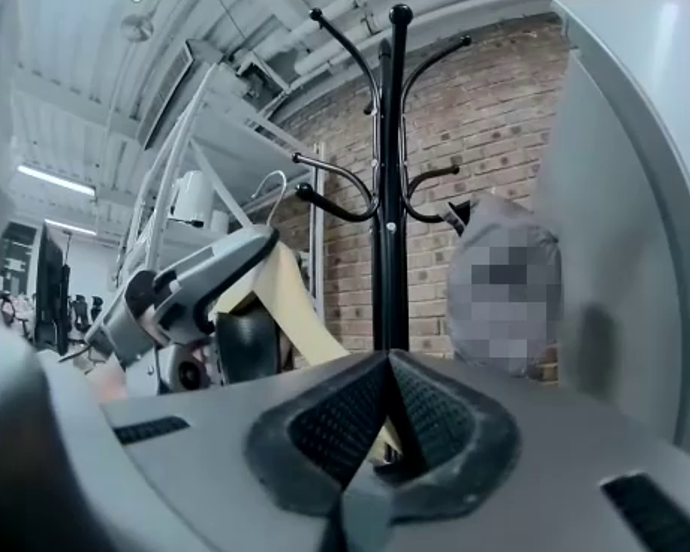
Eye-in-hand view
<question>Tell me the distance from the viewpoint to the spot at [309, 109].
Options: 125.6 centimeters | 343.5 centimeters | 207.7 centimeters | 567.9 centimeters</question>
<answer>125.6 centimeters</answer>
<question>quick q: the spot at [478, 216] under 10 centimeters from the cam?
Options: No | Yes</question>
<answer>No</answer>
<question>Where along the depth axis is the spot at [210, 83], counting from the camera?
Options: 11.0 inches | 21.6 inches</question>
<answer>21.6 inches</answer>
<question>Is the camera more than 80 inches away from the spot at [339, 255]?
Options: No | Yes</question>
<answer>No</answer>
